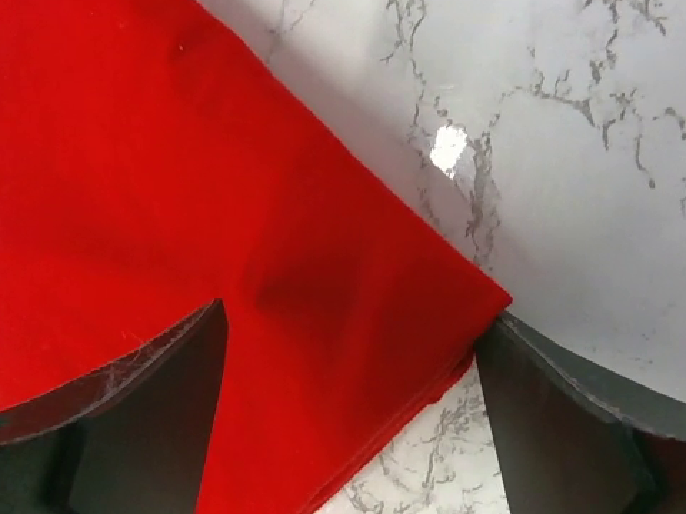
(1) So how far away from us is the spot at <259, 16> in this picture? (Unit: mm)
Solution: about 173 millimeters
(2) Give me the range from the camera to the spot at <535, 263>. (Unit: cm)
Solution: about 14.3 centimeters
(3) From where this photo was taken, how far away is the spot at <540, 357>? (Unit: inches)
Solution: about 4.1 inches
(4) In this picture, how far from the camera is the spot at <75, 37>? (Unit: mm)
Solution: about 182 millimeters
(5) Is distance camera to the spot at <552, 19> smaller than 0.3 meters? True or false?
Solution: true
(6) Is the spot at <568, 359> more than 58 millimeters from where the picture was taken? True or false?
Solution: true
